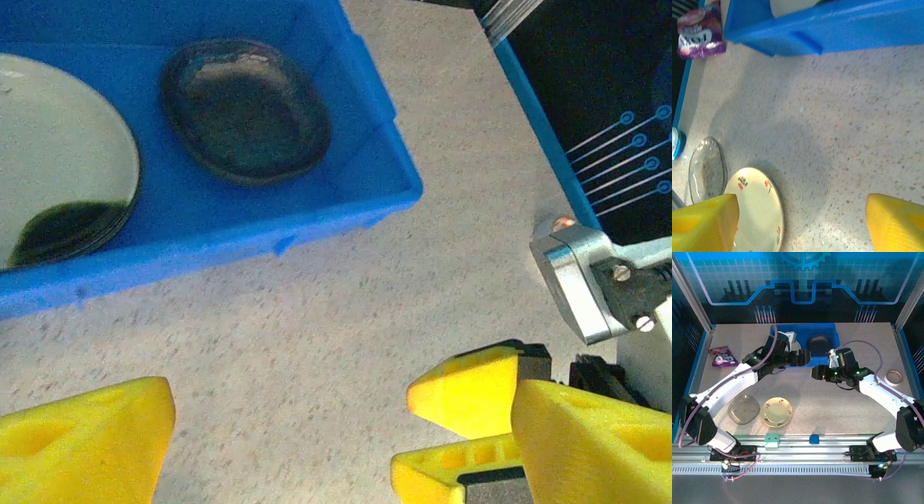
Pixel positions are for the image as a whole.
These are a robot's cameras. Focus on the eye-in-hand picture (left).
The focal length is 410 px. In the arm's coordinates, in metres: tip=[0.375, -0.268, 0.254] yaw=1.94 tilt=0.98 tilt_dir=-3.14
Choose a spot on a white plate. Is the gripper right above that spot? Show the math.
White plate: pixel (53, 170)
Going straight down, the gripper lands at: (186, 420)
Error right in the picture: about -0.116 m
Error up in the picture: about 0.154 m
Picture right, in the arm's axes = (cos(yaw), sin(yaw)) = (cos(1.94), sin(1.94)) = (-0.361, 0.933)
Picture up, in the arm's axes = (-sin(yaw), cos(yaw)) = (-0.933, -0.361)
Move = error right * picture right + error up * picture up = -0.116 * (-0.361, 0.933) + 0.154 * (-0.933, -0.361) = (-0.102, -0.164) m
Target = tip + move = (0.375, -0.268) + (-0.102, -0.164) = (0.273, -0.432) m
Distance to move = sqrt((-0.102)^2 + (-0.164)^2) = 0.193 m
Lined up (within 0.02 m)? 0.193 >= 0.02, so no
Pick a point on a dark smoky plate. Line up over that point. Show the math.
Dark smoky plate: pixel (244, 111)
Going straight down, the gripper lands at: (186, 420)
Error right in the picture: about 0.008 m
Error up in the picture: about 0.262 m
Picture right, in the arm's axes = (cos(yaw), sin(yaw)) = (cos(1.94), sin(1.94)) = (-0.361, 0.933)
Picture up, in the arm's axes = (-sin(yaw), cos(yaw)) = (-0.933, -0.361)
Move = error right * picture right + error up * picture up = 0.008 * (-0.361, 0.933) + 0.262 * (-0.933, -0.361) = (-0.247, -0.087) m
Target = tip + move = (0.375, -0.268) + (-0.247, -0.087) = (0.128, -0.355) m
Distance to move = sqrt((-0.247)^2 + (-0.087)^2) = 0.262 m
Lined up before the move (within 0.02 m)? 0.262 >= 0.02, so no
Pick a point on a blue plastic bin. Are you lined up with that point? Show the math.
Blue plastic bin: pixel (347, 126)
Going straight down, the gripper lands at: (186, 420)
Error right in the picture: about 0.097 m
Error up in the picture: about 0.250 m
Picture right, in the arm's axes = (cos(yaw), sin(yaw)) = (cos(1.94), sin(1.94)) = (-0.361, 0.933)
Picture up, in the arm's axes = (-sin(yaw), cos(yaw)) = (-0.933, -0.361)
Move = error right * picture right + error up * picture up = 0.097 * (-0.361, 0.933) + 0.250 * (-0.933, -0.361) = (-0.268, 0.000) m
Target = tip + move = (0.375, -0.268) + (-0.268, 0.000) = (0.107, -0.268) m
Distance to move = sqrt((-0.268)^2 + 0.000^2) = 0.268 m
Lined up (within 0.02 m)? 0.268 >= 0.02, so no
